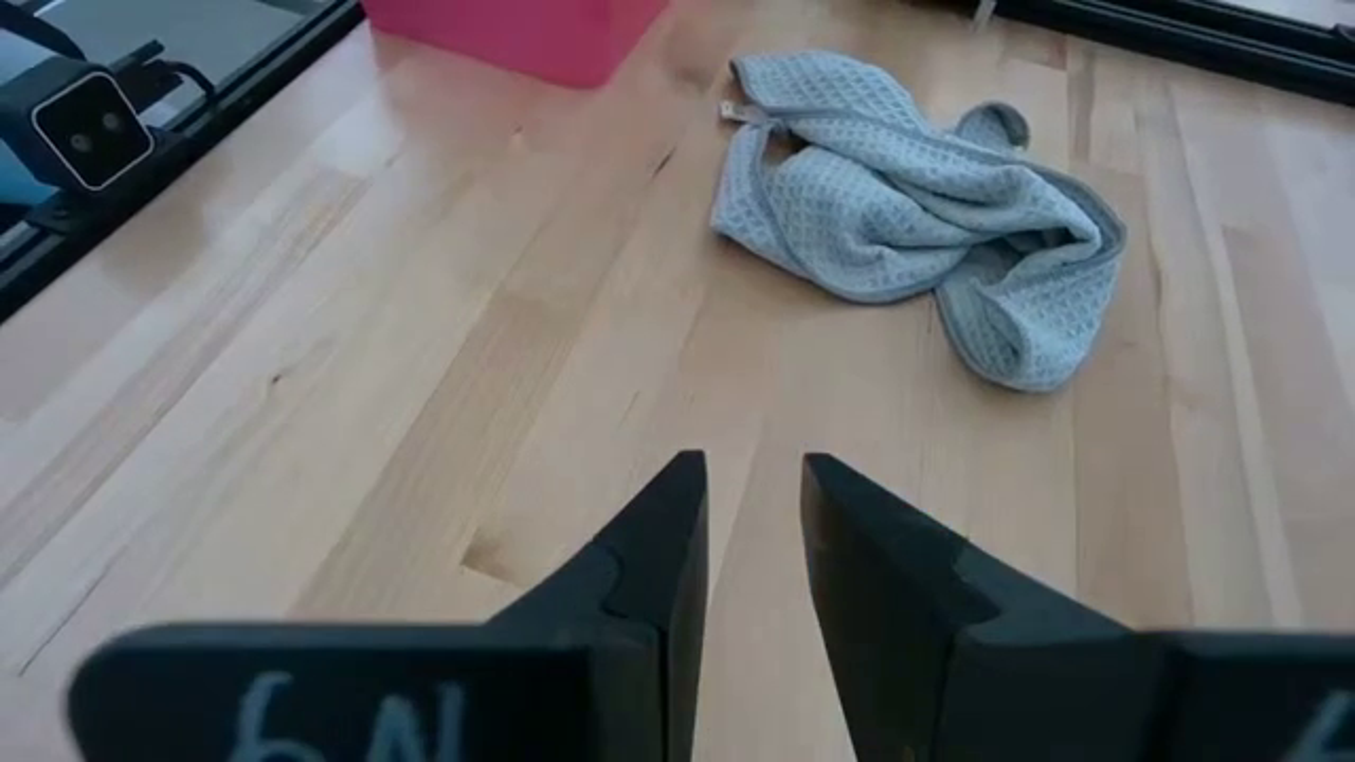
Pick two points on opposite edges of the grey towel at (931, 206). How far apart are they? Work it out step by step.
True span ≈ 23.2 cm
Edge pixels: (749, 108), (1109, 302)
Apparent span = √((1109 - 749)² + (302 - 108)²) = 409 px
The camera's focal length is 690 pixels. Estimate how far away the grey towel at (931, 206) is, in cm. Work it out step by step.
Depth = focal length · true span / apparent span = 690 · 23.2 / 409 = 39.1 cm
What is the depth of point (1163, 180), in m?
0.435
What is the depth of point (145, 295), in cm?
31.1
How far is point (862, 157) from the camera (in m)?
0.381
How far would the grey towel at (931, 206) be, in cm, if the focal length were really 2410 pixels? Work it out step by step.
Depth = focal length · true span / apparent span = 2410 · 23.2 / 409 = 136.7 cm
